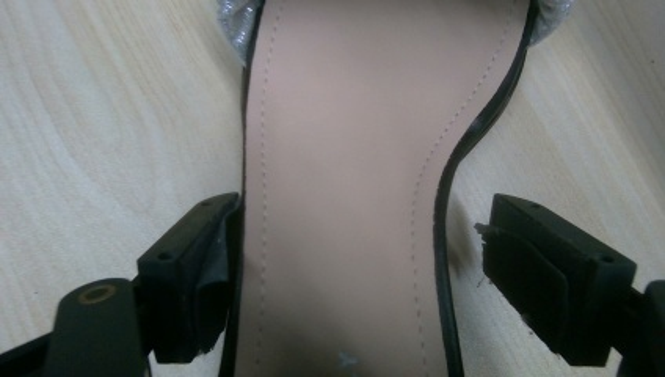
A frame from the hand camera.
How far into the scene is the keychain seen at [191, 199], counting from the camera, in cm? no keychain in this image
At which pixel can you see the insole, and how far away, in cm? [345, 179], 10.5 centimetres
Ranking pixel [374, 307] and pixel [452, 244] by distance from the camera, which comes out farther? pixel [452, 244]
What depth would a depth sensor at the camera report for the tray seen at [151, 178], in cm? not in the image
